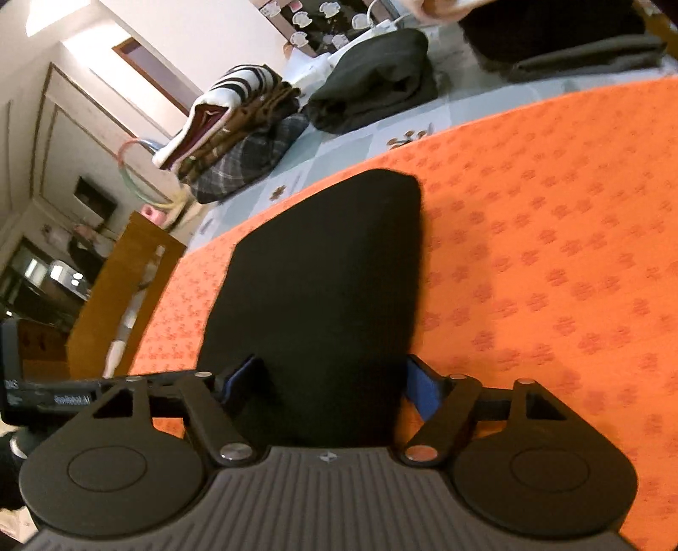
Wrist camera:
- Give me the depth of the wooden chair at pixel (x=123, y=288).
- 59.2 centimetres
- Give me the depth of pixel (x=222, y=97).
- 39.0 centimetres
- Give me the depth of pixel (x=487, y=284).
- 16.6 centimetres
- Give me the depth of pixel (x=350, y=211).
- 17.6 centimetres
- Give me the depth of pixel (x=445, y=512).
- 3.9 centimetres
- Give me the depth of pixel (x=484, y=171).
- 21.2 centimetres
